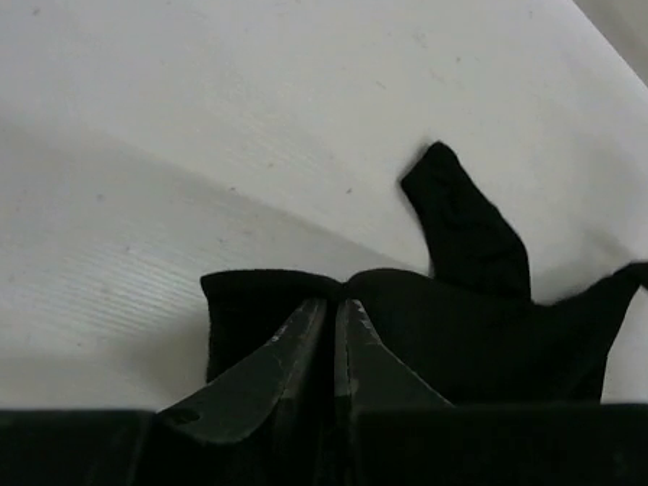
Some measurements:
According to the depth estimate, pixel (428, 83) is 16.2 inches from the camera.
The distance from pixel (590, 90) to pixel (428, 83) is 10.2 inches.
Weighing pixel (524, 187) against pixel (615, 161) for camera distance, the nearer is pixel (524, 187).
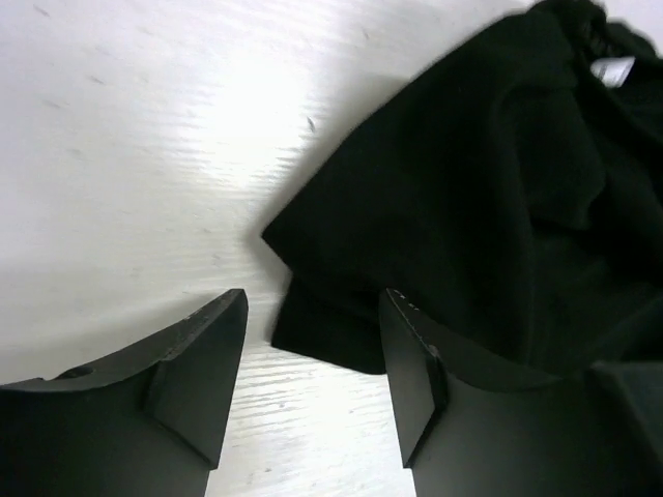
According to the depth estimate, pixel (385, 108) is 6.5 inches from the camera.
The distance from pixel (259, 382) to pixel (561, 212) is 6.2 inches.
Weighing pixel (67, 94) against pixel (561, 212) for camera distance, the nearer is pixel (67, 94).
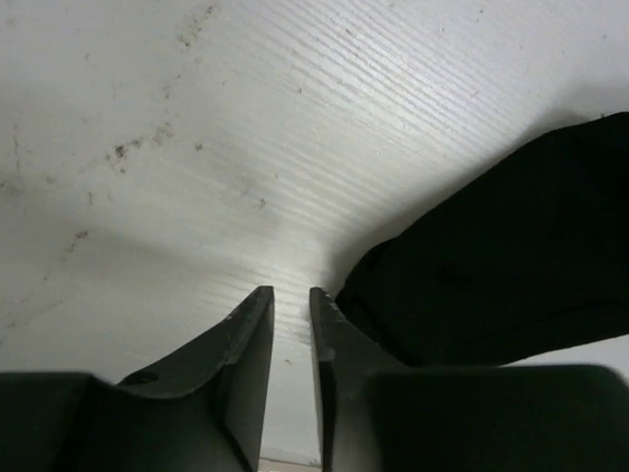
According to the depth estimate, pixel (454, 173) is 7.6 inches from the camera.
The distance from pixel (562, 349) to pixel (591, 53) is 6.0 inches.
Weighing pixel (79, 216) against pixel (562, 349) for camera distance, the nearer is pixel (79, 216).
